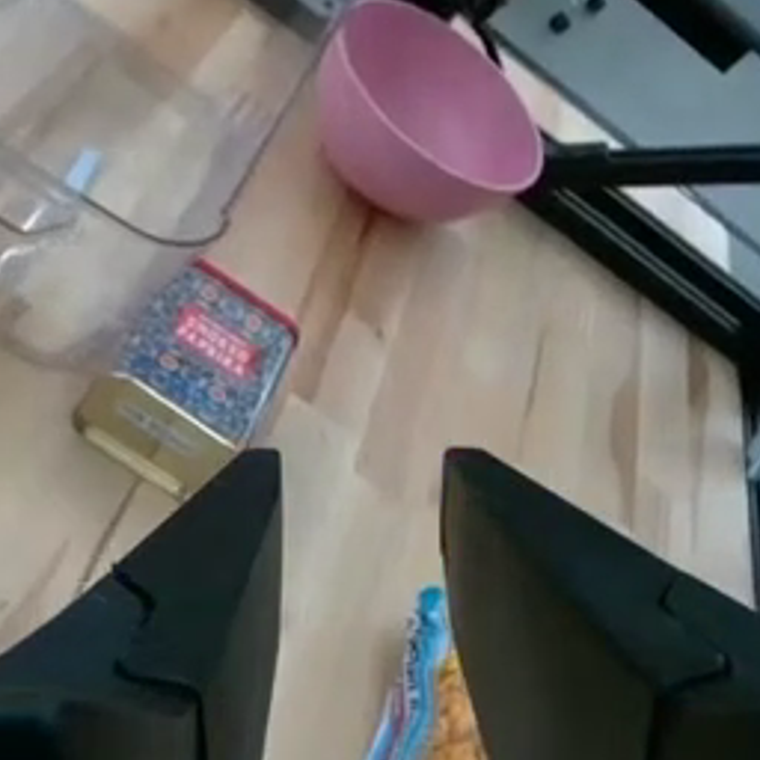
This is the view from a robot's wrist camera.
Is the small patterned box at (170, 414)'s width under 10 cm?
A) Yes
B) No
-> A
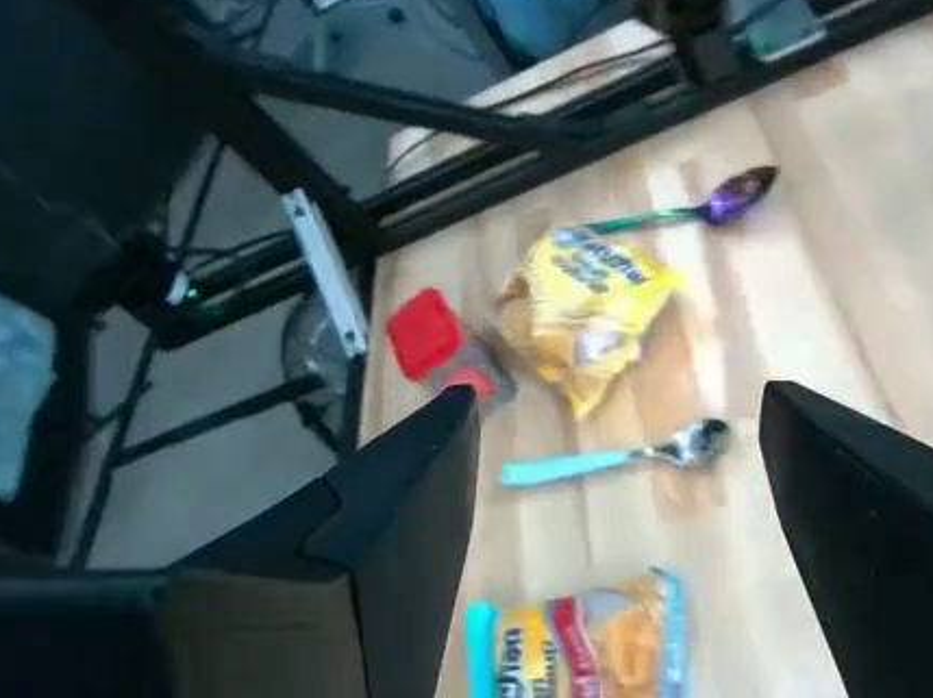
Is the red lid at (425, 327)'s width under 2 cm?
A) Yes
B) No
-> B
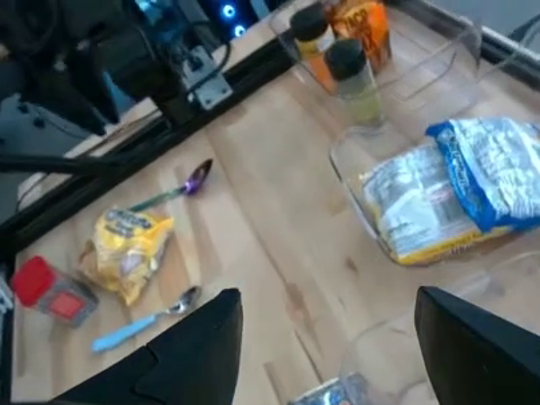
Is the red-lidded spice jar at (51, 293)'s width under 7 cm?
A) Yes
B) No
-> A
